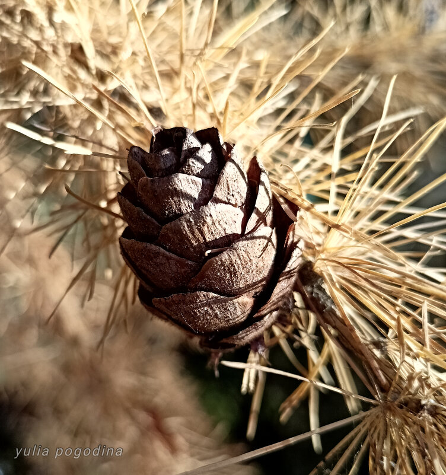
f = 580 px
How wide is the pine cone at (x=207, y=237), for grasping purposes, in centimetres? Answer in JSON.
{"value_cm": 2.1}
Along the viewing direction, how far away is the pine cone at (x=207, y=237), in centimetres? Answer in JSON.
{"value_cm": 6.8}
